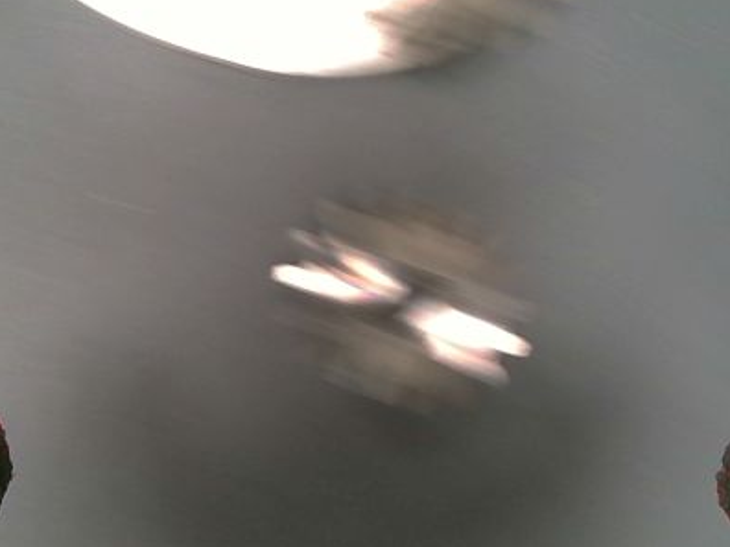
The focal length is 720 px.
How far into the scene is pixel [277, 500], counting from the camera? Tell me briefly. Answer: About 17.4 centimeters from the camera.
Pixel [128, 186] is less than 20 centimeters from camera, true? Write 1 for yes and 0 for no. Answer: 1
Estimate the distance between the camera and pixel [690, 461]. Tell me briefly. Answer: Its depth is about 20.1 centimeters.
How far does the camera sit from pixel [28, 50]? Tell me briefly. Answer: Its depth is about 14.8 centimeters.
How far from the camera would you say pixel [334, 488] is? Tell me briefly. Answer: Pixel [334, 488] sits about 17.7 centimeters away.
Distance from pixel [334, 488] to pixel [128, 186]? Tell me briefly. Answer: Straight line: 8.8 centimeters.
What's the z-distance of pixel [194, 349] from the camera? Tell me briefly. Answer: Maybe 16.4 centimeters.
